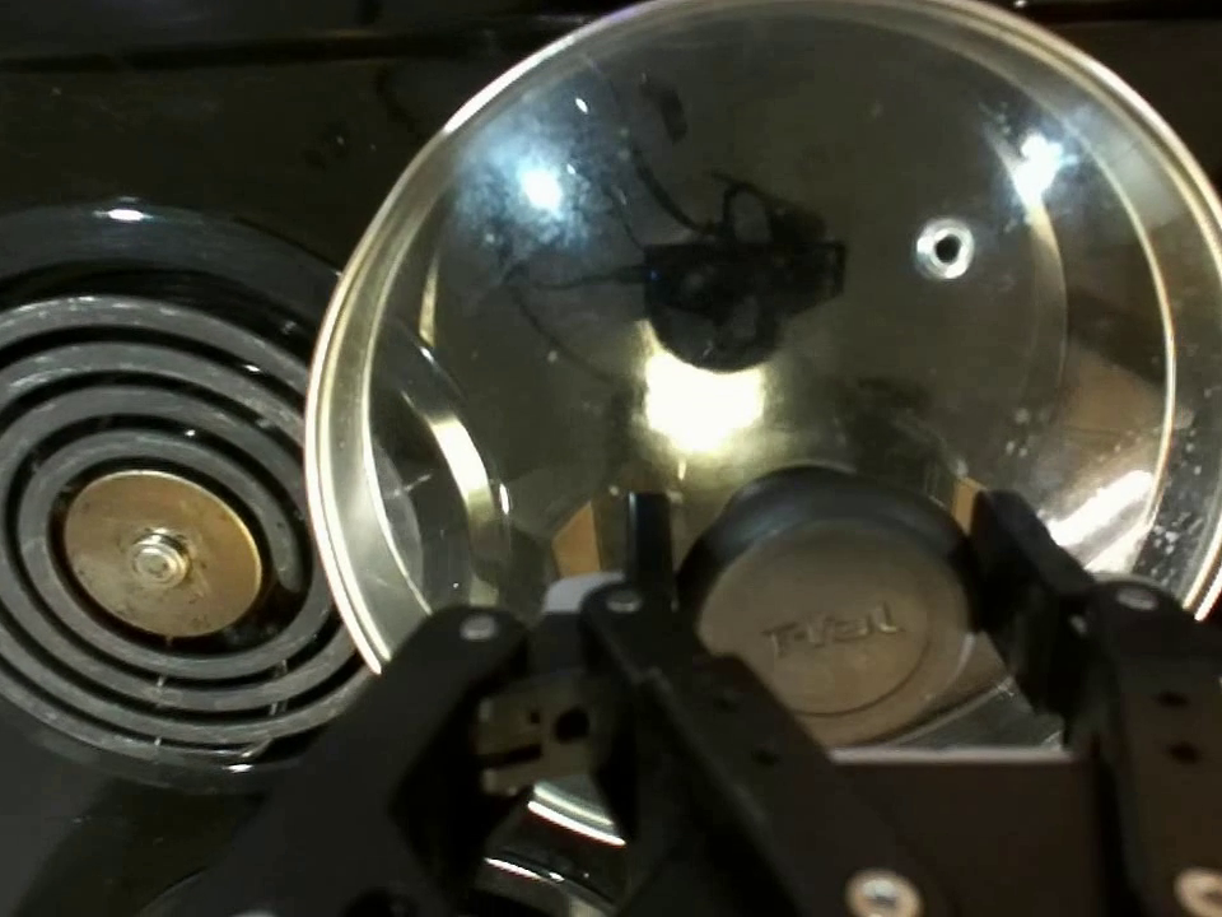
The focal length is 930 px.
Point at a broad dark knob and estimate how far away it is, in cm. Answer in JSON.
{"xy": [836, 637], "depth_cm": 15.7}
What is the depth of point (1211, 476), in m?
0.202
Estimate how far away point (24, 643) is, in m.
0.274
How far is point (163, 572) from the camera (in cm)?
25.8
